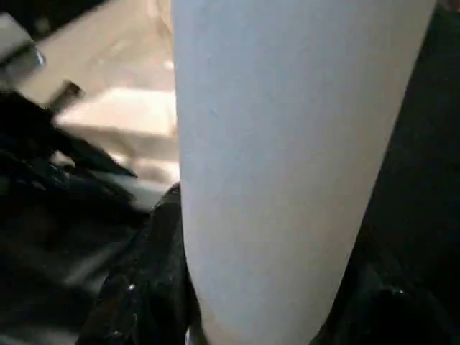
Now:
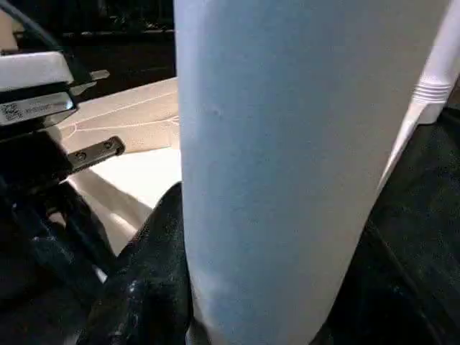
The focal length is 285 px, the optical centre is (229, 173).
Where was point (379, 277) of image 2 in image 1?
on the gripper
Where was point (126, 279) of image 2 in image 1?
on the gripper
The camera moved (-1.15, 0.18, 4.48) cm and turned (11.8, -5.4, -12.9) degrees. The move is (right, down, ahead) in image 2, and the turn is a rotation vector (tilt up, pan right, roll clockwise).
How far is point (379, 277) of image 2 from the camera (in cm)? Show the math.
Match in image 1: it moves with the camera, so can't triangulate
Estimated depth ≈ 6.1 cm
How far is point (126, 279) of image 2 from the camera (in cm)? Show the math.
Match in image 1: it moves with the camera, so can't triangulate
Estimated depth ≈ 5.7 cm
